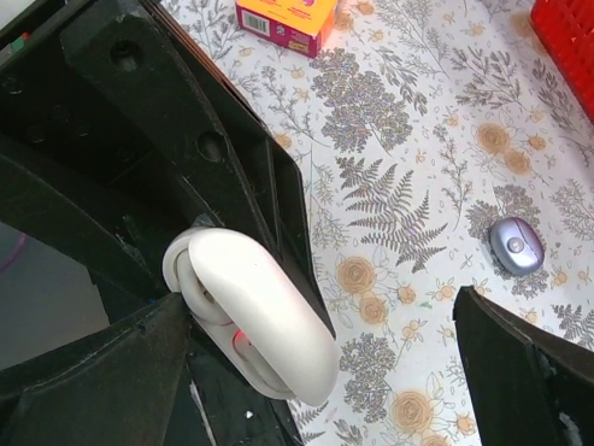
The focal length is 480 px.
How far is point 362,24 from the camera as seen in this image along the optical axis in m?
0.603

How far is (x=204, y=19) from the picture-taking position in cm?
60.0

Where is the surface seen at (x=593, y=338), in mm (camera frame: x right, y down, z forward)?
(315, 122, 476)

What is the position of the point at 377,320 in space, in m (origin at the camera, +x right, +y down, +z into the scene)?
(0.083, 0.100, 0.480)

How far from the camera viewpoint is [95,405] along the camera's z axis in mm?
89

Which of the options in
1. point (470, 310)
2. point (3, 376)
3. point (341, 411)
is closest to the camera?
point (3, 376)

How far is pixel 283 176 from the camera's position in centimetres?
19.4

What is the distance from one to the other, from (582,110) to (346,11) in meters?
0.321

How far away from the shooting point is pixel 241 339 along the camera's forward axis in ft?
0.492

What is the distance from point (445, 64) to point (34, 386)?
0.601 meters

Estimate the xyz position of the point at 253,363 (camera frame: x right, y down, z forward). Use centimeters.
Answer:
(-1.4, 4.6, 15.3)

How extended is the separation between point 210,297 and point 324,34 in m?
0.496

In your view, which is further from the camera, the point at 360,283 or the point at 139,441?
the point at 360,283

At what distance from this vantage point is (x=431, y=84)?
575 mm

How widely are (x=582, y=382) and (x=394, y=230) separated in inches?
17.43

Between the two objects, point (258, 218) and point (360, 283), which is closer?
point (258, 218)

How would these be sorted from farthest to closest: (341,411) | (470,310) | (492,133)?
(492,133), (341,411), (470,310)

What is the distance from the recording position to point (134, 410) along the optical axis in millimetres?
106

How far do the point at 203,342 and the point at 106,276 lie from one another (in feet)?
0.126

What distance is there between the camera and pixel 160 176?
0.178 m

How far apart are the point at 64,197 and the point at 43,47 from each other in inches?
1.59

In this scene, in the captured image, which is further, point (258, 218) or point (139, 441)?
point (258, 218)

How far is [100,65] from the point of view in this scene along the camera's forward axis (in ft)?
0.401
